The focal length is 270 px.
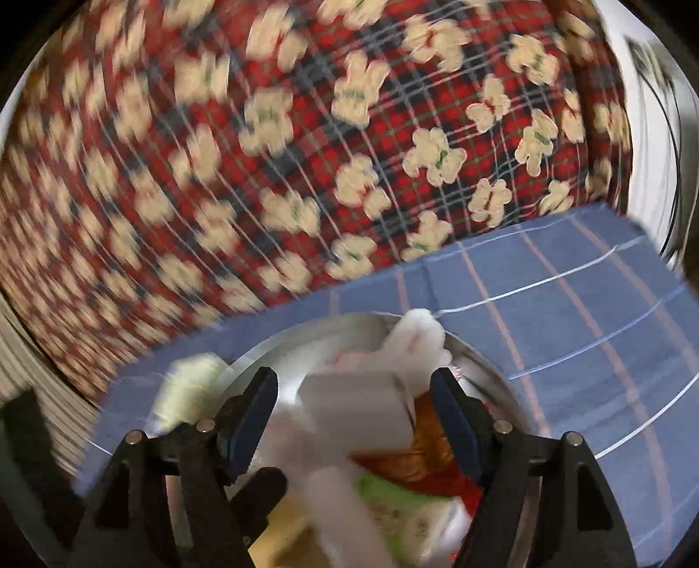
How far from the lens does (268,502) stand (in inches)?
3.36

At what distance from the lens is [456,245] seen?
0.33 m

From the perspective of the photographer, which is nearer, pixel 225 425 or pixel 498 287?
pixel 225 425

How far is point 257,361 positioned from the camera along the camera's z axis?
0.23 metres

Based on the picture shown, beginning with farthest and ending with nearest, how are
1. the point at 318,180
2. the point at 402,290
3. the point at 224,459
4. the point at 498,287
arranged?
the point at 402,290
the point at 318,180
the point at 498,287
the point at 224,459

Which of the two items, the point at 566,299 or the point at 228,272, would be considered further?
the point at 228,272

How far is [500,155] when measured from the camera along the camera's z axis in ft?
0.83

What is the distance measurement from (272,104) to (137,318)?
1.502ft

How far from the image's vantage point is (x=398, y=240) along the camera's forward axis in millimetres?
345

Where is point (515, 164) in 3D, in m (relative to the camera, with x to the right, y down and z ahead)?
(0.204, -0.171, 0.259)

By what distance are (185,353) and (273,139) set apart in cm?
39.3

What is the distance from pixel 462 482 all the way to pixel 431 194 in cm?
29.7

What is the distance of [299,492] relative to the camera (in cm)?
13.2

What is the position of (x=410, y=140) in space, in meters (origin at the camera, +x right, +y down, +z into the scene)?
(0.063, -0.178, 0.254)

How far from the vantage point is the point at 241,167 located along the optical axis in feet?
0.86

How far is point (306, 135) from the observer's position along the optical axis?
25.0cm

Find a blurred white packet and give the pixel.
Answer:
(358, 406)

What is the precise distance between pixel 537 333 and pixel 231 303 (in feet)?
1.38
